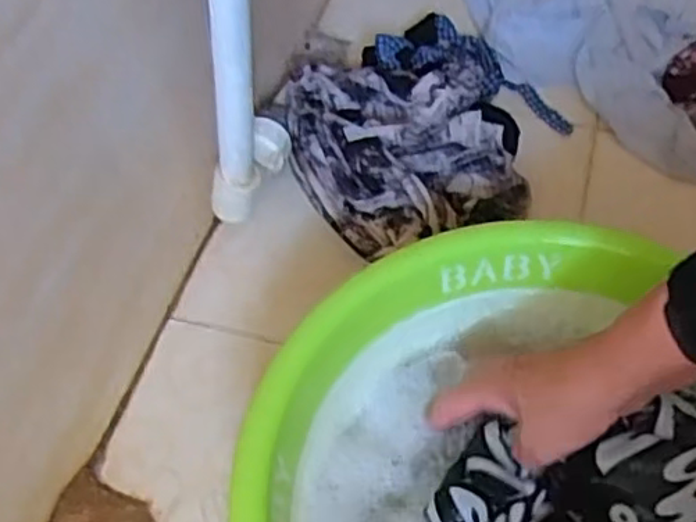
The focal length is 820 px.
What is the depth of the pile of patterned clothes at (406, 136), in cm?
70.6
